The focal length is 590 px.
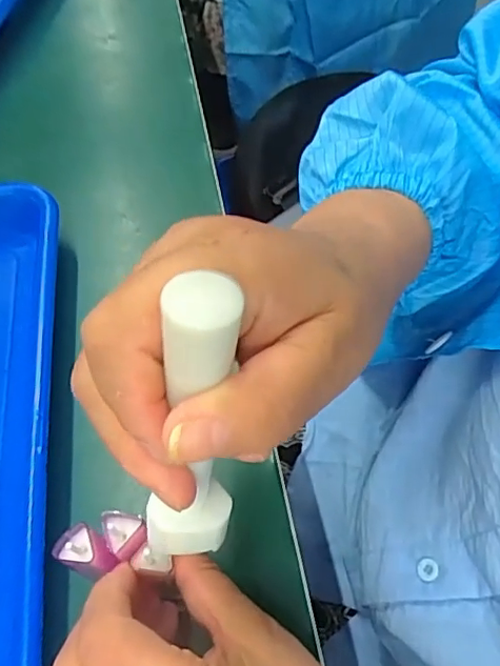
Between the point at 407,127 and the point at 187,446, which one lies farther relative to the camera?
the point at 407,127

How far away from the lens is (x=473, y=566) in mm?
305

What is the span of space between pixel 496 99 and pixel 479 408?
6.11 inches

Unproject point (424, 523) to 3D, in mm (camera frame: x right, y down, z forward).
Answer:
(103, 113, 336)

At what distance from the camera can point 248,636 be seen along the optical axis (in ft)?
0.67

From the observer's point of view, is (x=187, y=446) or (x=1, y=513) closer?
(x=187, y=446)

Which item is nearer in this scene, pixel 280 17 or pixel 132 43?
pixel 132 43

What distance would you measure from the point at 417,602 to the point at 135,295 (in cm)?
26.2

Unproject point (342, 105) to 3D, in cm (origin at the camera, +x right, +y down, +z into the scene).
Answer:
(4.7, -11.3, 30.3)

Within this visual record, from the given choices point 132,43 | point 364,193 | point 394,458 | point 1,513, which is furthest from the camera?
point 132,43

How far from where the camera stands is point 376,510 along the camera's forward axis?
0.36 meters

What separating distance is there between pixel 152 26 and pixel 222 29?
39.4 cm

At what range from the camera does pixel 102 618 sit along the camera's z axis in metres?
0.19

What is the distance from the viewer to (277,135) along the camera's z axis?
0.75 meters

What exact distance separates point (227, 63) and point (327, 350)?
2.681 feet

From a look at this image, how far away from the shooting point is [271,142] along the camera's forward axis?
2.438ft

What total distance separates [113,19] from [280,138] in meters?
0.27

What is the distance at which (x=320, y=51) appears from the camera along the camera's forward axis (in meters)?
0.85

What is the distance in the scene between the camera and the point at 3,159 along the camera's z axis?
43.4cm

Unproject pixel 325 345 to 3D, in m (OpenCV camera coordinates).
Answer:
(0.022, 0.004, 0.167)

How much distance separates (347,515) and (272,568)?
14.8cm

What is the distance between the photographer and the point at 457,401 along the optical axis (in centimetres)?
34.3

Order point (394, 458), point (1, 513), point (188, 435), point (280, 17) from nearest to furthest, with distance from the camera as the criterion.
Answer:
point (188, 435) → point (1, 513) → point (394, 458) → point (280, 17)
